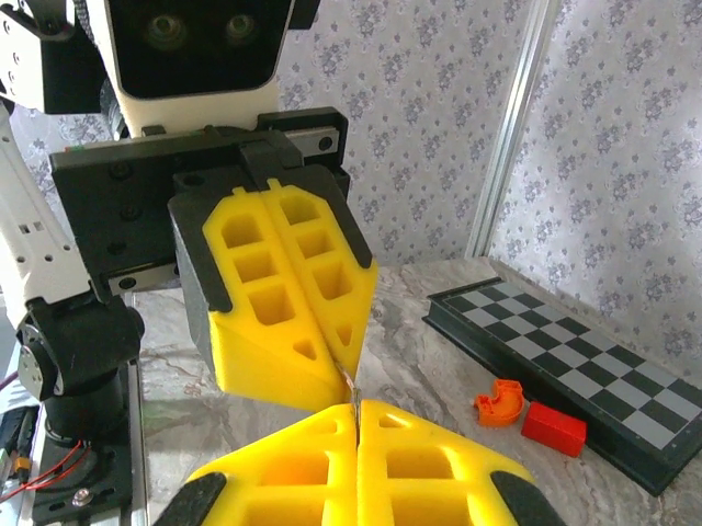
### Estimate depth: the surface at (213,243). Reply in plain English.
From the viewpoint of this photo, the surface at (213,243) is 4.5 in away.

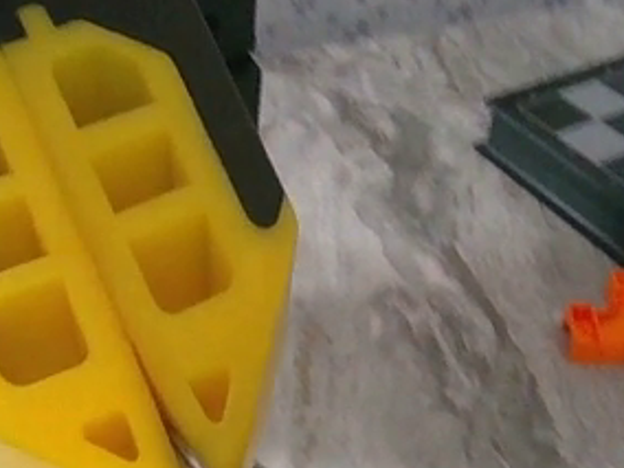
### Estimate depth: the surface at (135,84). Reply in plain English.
From the viewpoint of this photo, the surface at (135,84) is 4.3 in away.

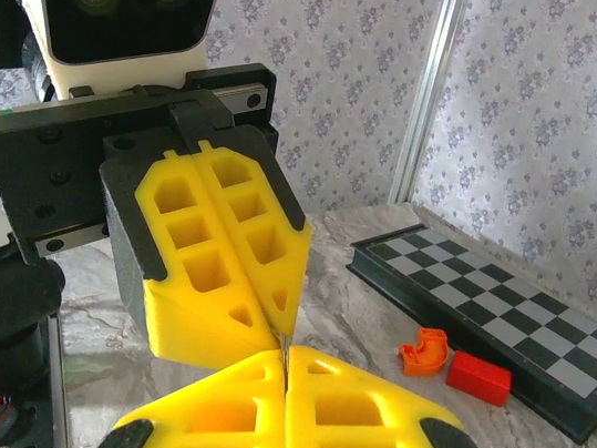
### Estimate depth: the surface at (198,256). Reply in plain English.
From the viewpoint of this photo, the surface at (198,256) is 4.4 in away.

